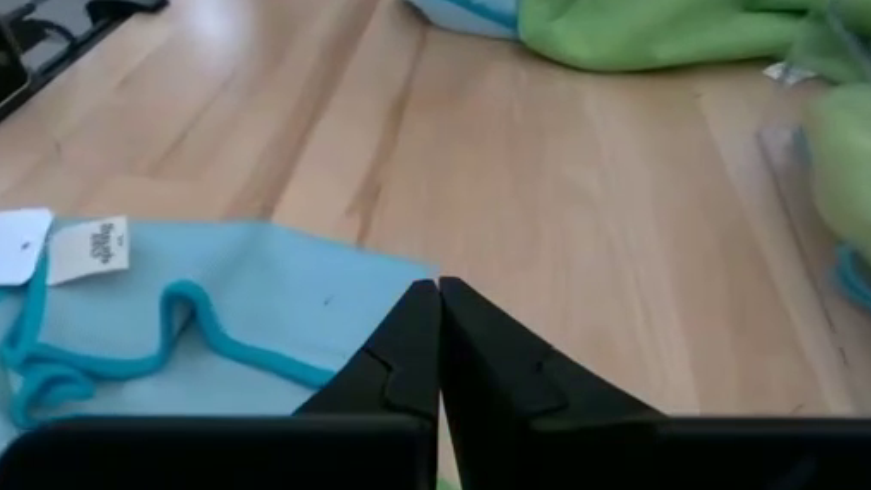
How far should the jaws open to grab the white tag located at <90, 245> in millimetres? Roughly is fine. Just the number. 33
